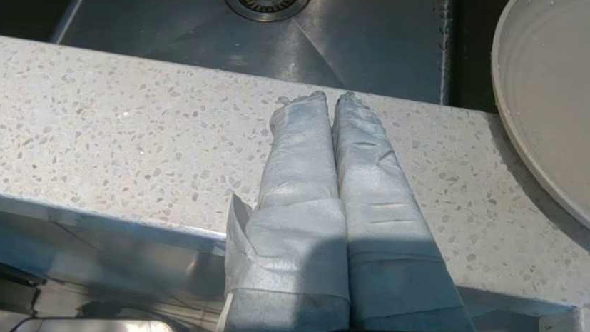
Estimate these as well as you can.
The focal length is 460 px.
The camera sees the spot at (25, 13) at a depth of 488mm.
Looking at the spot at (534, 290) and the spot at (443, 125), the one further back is the spot at (443, 125).
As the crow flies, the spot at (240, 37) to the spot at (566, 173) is 417mm.
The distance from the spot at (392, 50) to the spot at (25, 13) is 418mm.
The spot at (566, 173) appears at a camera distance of 231mm.
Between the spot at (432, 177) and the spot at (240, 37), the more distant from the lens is the spot at (240, 37).
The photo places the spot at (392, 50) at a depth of 544mm.
